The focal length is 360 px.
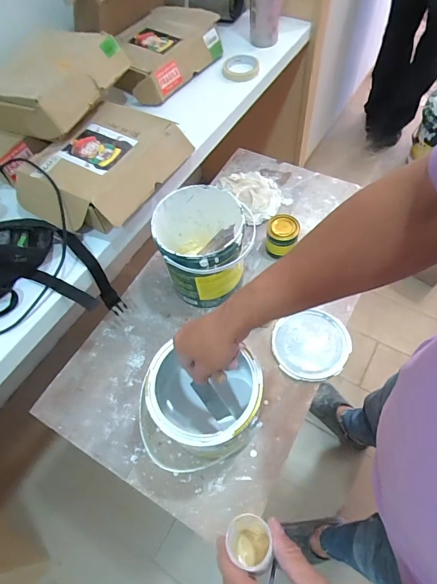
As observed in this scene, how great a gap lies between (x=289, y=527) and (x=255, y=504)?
1.974 ft

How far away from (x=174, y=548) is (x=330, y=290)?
1.13m

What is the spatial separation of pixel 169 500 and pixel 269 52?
1149 mm

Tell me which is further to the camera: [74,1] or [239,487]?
[74,1]

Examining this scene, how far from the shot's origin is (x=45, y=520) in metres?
1.12

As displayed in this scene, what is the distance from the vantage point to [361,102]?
2.10 m

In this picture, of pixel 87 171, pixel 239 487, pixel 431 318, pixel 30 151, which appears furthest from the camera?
pixel 431 318

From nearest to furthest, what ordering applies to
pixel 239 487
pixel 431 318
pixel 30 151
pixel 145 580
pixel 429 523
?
pixel 429 523
pixel 239 487
pixel 30 151
pixel 145 580
pixel 431 318

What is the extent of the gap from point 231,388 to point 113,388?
25.5 centimetres

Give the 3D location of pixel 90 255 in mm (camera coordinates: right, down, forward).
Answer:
(-239, -69, 667)

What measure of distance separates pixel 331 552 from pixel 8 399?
1.30 m

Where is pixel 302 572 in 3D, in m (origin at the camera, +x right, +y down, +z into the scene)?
(0.071, 0.238, 0.303)

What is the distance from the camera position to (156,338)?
76.8cm

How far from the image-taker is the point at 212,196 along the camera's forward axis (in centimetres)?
71.5

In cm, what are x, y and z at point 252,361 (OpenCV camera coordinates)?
(4.9, 10.0, 51.2)

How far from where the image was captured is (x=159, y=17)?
3.177 ft

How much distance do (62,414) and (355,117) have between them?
2198mm

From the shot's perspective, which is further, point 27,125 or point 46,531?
point 46,531

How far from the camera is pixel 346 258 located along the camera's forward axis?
0.36 meters

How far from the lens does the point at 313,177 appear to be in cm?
96.8

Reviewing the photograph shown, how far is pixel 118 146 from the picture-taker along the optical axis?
0.73m

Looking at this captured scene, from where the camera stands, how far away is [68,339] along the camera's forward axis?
5.155 feet

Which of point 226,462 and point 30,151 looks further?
point 30,151
